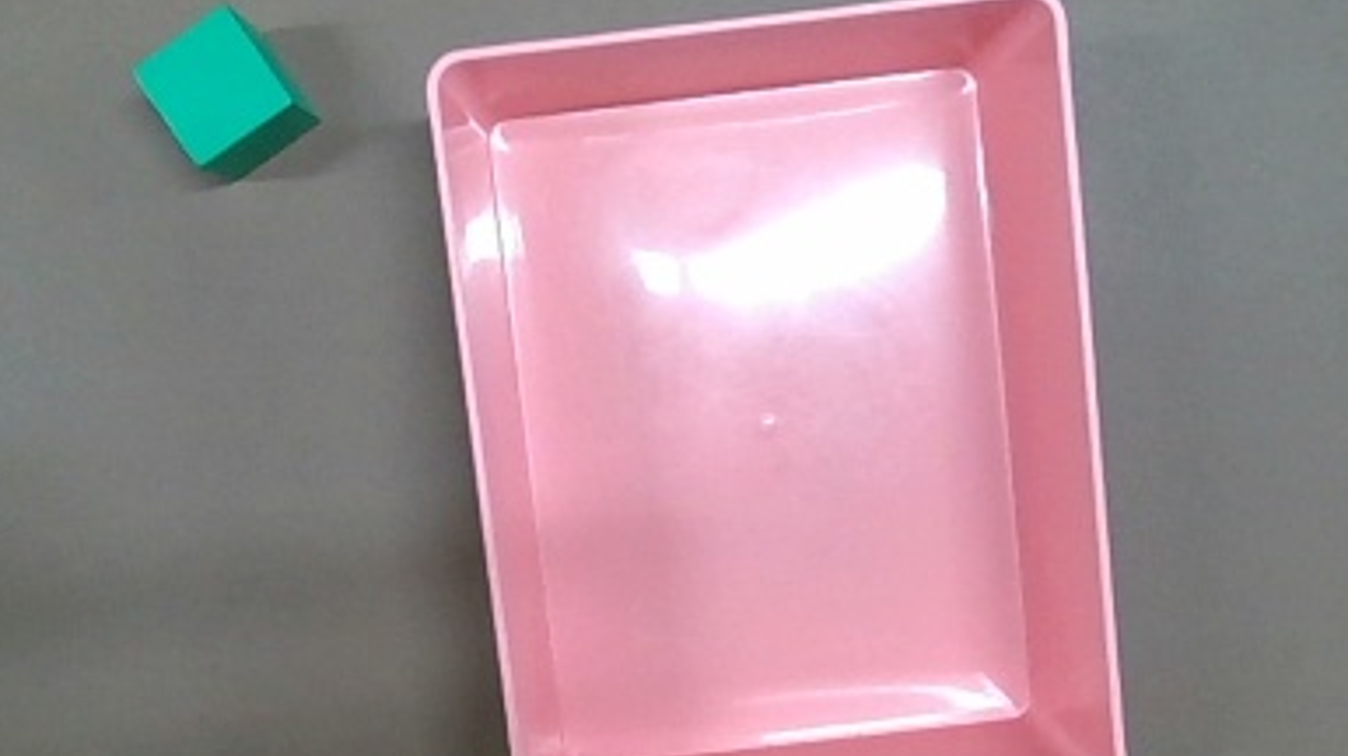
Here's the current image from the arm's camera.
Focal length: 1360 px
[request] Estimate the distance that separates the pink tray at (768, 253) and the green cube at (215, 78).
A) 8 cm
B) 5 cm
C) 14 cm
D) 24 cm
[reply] D) 24 cm
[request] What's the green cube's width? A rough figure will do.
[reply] 5 cm
